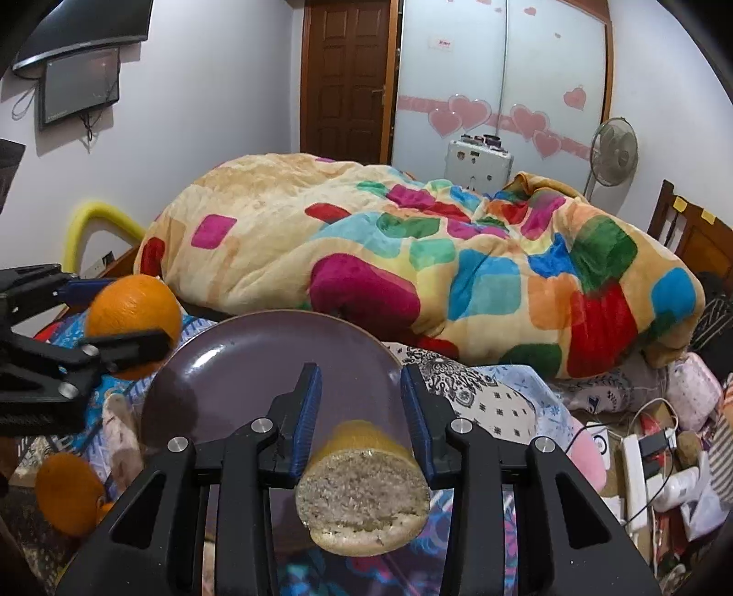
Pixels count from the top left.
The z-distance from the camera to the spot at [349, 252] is 38.0 cm.
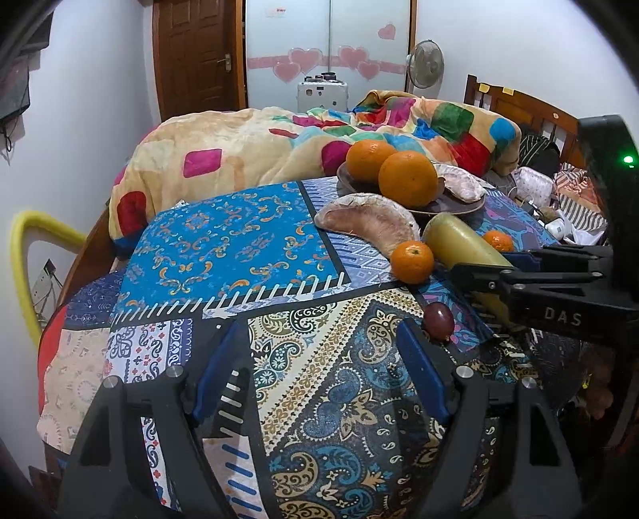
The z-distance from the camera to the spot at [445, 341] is 13.7 cm.
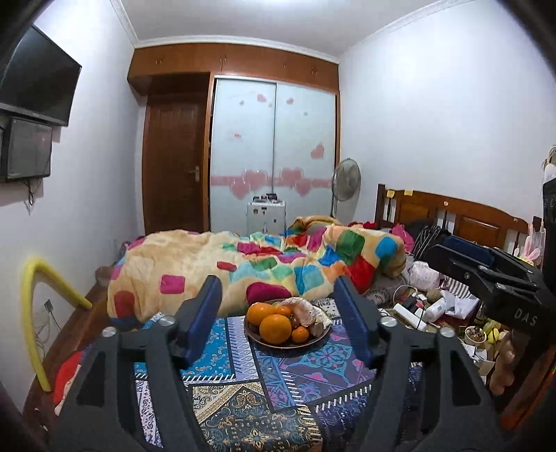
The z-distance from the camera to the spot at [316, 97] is 220.9 cm.
